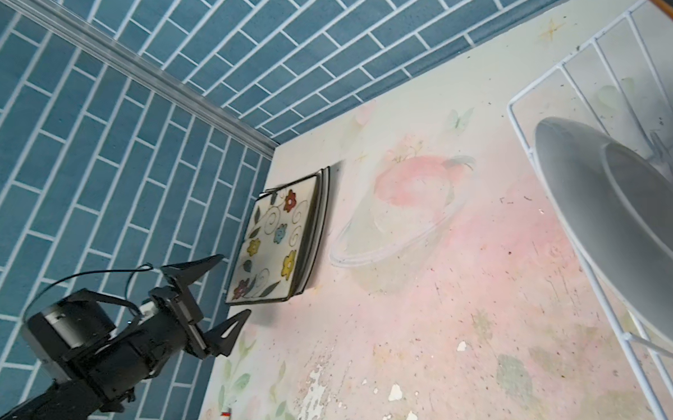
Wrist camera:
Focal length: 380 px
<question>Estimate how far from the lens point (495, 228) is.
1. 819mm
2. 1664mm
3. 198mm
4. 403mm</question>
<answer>4</answer>
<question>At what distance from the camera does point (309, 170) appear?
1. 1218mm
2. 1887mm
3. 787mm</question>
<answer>3</answer>
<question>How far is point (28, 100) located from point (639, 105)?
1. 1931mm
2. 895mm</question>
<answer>2</answer>
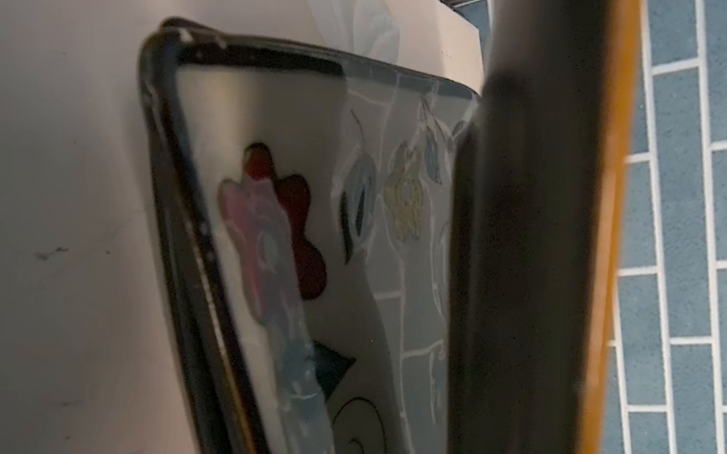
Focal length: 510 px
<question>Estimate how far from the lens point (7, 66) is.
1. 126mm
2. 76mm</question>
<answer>1</answer>
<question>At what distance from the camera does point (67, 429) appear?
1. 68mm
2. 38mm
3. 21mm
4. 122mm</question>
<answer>4</answer>
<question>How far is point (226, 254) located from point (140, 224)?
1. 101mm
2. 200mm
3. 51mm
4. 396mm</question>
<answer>3</answer>
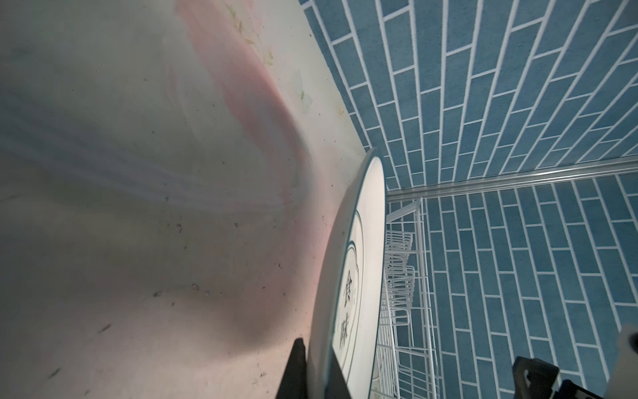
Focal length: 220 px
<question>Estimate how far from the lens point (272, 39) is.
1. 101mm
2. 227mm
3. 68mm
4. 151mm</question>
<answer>2</answer>
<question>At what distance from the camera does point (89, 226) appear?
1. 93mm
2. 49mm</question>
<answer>1</answer>
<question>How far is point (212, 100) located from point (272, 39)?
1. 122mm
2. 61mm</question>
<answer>1</answer>
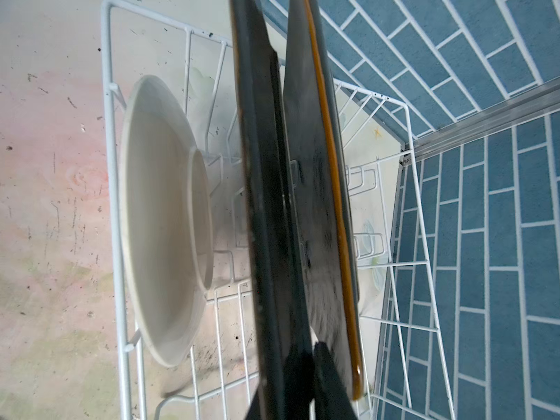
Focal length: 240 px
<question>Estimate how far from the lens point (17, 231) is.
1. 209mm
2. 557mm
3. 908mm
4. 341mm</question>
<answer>1</answer>
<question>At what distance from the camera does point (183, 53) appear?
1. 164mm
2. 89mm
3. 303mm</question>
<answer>3</answer>
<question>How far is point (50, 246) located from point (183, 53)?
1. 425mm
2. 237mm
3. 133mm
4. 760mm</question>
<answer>2</answer>
